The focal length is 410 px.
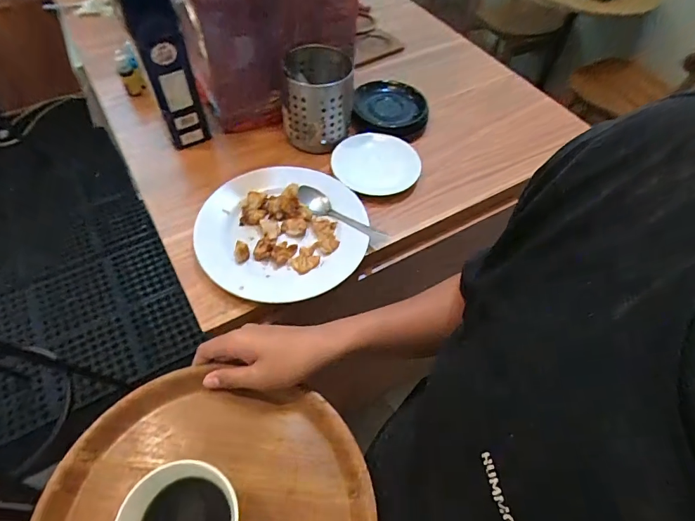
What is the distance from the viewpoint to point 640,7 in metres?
1.674

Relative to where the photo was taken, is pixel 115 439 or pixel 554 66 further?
pixel 554 66

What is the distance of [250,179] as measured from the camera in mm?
663

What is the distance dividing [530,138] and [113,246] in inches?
71.46

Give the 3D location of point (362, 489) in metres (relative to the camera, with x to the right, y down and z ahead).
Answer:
(0.014, 0.217, 0.381)

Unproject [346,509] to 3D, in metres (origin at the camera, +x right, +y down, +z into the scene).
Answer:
(-0.002, 0.238, 0.382)

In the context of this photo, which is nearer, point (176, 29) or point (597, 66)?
point (176, 29)

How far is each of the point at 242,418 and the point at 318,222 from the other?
304mm

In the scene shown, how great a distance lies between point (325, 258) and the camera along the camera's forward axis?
1.900ft

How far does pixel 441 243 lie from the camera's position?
0.669m

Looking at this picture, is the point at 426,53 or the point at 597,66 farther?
the point at 597,66

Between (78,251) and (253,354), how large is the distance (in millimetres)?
1799

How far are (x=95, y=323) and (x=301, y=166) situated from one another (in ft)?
4.223

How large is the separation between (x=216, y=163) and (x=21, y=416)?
130.6 centimetres

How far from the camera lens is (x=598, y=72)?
1851mm

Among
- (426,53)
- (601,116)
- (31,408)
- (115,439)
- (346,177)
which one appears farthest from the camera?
(601,116)

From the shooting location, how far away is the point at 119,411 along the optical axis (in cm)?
40.1

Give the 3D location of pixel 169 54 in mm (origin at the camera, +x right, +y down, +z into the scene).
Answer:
(-258, -298, 587)

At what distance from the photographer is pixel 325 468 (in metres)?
0.399

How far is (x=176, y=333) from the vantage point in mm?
1541

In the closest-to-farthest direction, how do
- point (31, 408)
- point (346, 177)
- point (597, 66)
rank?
point (346, 177) < point (31, 408) < point (597, 66)

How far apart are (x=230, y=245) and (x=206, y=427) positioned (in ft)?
0.856

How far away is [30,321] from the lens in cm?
154.3
